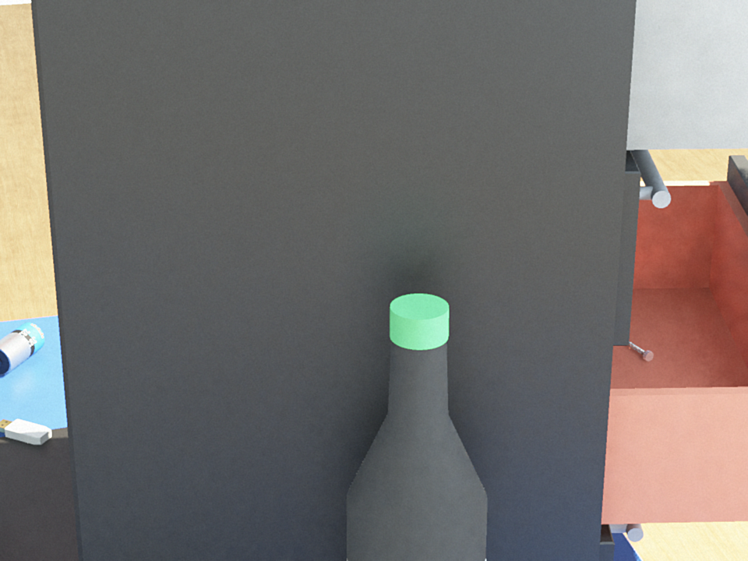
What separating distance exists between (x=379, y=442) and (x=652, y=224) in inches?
17.14

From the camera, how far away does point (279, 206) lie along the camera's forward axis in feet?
2.993

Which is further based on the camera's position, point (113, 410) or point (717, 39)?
point (113, 410)

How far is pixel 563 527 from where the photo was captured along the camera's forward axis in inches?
39.53

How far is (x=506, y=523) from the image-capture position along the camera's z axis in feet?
3.286

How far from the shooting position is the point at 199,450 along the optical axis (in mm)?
974

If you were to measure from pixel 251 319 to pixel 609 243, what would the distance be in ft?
0.642

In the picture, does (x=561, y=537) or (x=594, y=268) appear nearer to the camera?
(x=594, y=268)

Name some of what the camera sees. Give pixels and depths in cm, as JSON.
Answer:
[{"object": "bolt", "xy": [646, 354], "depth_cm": 119.7}]

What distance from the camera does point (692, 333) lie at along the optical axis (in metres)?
1.239

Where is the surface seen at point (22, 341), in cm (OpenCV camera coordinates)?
(-29.4, 5.1, 146.1)

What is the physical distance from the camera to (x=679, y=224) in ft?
4.210

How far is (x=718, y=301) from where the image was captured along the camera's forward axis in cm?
127.7

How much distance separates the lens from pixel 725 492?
3.337ft

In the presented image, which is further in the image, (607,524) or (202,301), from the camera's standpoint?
(607,524)

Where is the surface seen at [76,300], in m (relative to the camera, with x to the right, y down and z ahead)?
(-0.159, 0.011, 0.932)

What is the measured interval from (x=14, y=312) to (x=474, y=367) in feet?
8.926

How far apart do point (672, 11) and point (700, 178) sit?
3391mm
